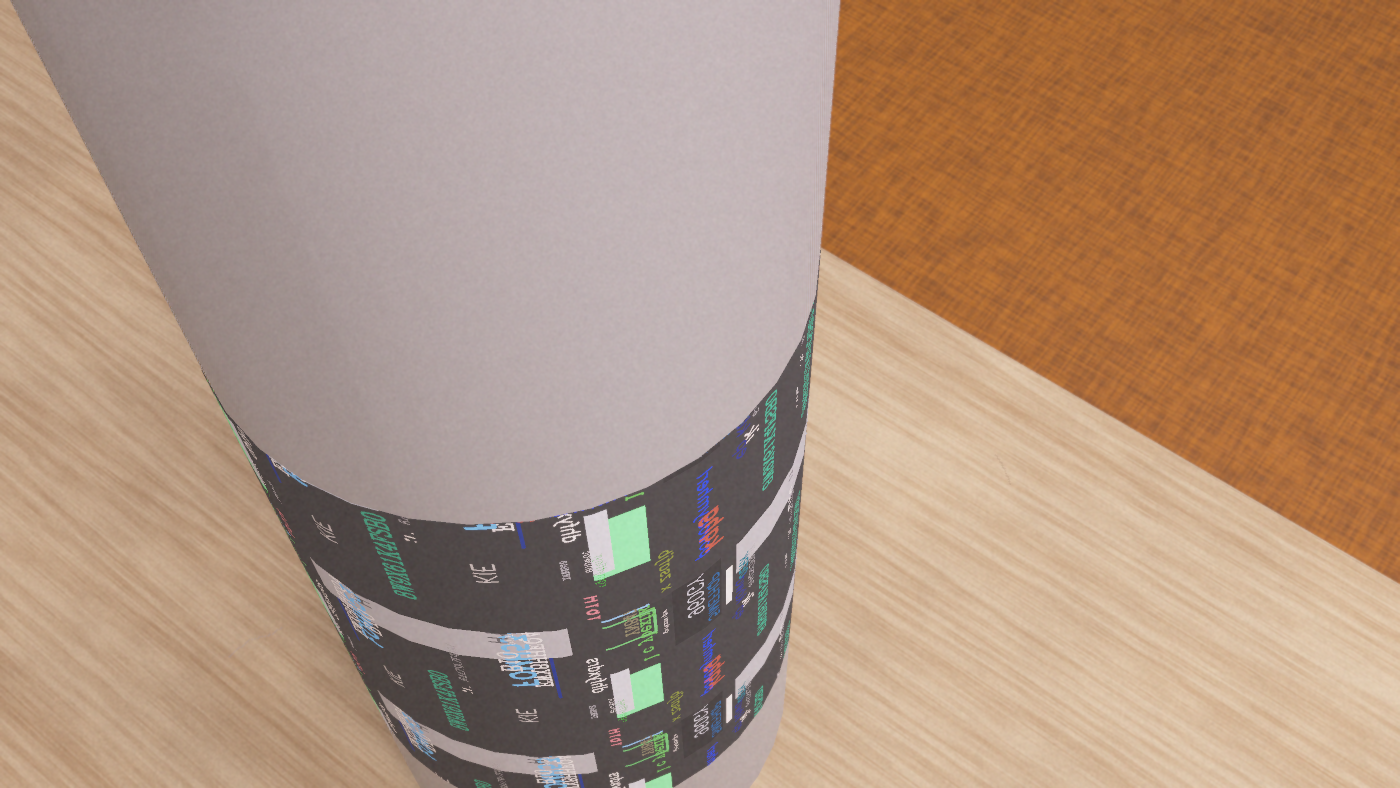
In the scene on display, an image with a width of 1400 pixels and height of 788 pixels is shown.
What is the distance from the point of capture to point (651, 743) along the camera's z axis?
0.875 feet

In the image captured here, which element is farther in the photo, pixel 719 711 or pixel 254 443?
pixel 719 711

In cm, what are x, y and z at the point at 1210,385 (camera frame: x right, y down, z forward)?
(36.7, -0.6, 110.5)

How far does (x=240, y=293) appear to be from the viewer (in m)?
0.159

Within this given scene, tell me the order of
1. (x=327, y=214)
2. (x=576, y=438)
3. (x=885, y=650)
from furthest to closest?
(x=885, y=650)
(x=576, y=438)
(x=327, y=214)

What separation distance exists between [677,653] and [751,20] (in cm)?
12.5

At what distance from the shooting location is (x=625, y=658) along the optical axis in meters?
0.233

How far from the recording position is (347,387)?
16.8cm

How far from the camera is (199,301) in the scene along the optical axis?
0.549 feet

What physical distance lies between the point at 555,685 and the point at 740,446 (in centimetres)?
5.7

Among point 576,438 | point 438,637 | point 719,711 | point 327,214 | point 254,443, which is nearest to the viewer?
point 327,214

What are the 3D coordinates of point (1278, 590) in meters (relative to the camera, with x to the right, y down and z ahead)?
(0.133, 0.045, 0.354)

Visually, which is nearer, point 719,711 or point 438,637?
point 438,637

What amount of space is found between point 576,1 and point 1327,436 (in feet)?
3.469

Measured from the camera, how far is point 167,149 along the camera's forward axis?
5.55 inches

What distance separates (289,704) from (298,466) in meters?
0.168

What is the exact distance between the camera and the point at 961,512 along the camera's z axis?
1.202 ft

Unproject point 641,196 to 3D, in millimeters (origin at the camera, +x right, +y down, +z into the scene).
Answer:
(-6, -19, 148)

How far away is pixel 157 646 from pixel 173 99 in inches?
9.69

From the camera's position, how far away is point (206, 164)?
0.458 ft

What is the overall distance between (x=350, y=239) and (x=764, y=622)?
139 mm

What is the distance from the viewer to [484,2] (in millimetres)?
124
